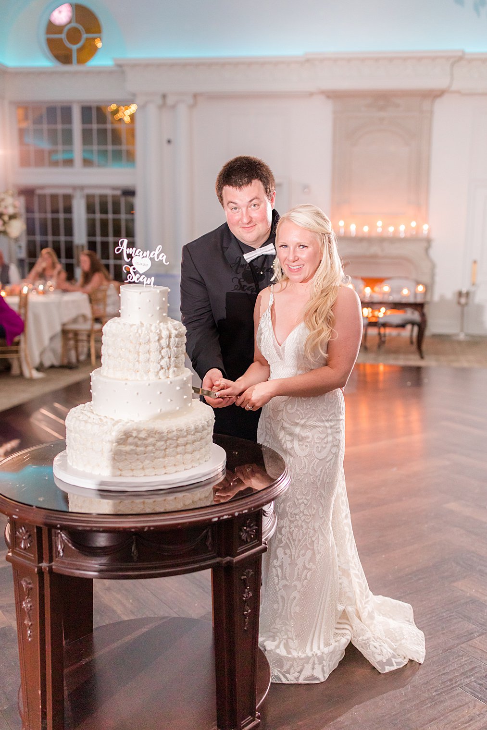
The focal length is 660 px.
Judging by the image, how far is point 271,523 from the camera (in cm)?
208

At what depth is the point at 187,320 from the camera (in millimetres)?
3021

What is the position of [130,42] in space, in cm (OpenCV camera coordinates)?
(-214, -610, 1239)

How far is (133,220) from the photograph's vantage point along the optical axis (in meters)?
13.1

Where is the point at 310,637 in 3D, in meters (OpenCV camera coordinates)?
(0.26, 1.05, 2.52)

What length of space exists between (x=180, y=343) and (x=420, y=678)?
1.60 m

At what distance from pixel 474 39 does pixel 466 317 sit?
505 cm

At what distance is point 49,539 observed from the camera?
1.78 metres

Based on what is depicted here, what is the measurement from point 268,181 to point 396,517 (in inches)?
90.8

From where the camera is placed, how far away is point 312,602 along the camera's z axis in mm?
2508

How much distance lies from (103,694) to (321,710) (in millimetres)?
757

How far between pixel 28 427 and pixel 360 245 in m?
7.86

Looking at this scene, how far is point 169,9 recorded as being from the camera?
1230cm

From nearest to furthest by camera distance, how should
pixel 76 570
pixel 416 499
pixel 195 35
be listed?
pixel 76 570
pixel 416 499
pixel 195 35

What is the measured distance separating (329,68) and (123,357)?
36.7 feet

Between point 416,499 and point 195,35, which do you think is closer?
point 416,499

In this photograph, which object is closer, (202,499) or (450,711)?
(202,499)

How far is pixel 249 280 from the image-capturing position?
9.57 feet

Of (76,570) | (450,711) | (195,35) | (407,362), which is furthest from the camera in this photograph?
(195,35)

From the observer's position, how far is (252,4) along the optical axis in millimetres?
12211

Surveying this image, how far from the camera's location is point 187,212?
40.8 ft

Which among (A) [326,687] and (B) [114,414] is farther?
(A) [326,687]

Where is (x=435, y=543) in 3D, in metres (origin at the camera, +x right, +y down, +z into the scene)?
(1.06, 0.99, 3.62)
